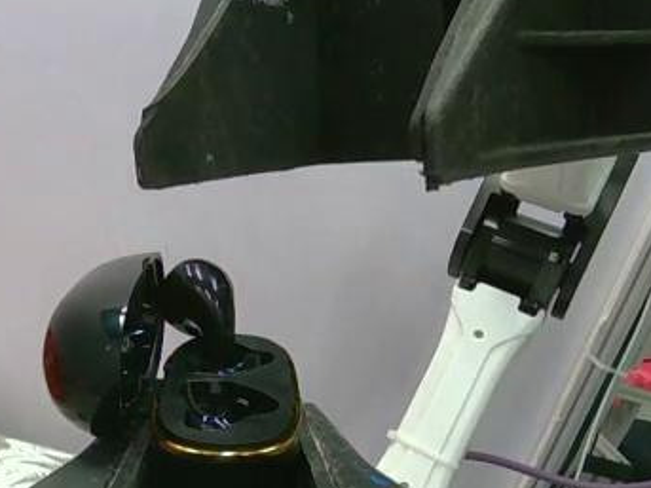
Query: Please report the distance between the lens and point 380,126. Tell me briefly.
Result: Maybe 0.218 meters.
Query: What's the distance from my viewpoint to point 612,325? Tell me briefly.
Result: About 0.787 meters from the camera.
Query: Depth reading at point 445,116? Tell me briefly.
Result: 0.128 meters or so.
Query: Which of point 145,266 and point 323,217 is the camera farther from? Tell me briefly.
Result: Point 323,217, by depth.
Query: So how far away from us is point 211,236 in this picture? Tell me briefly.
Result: 0.745 meters from the camera.
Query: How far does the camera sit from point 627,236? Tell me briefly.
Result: 0.786 meters from the camera.
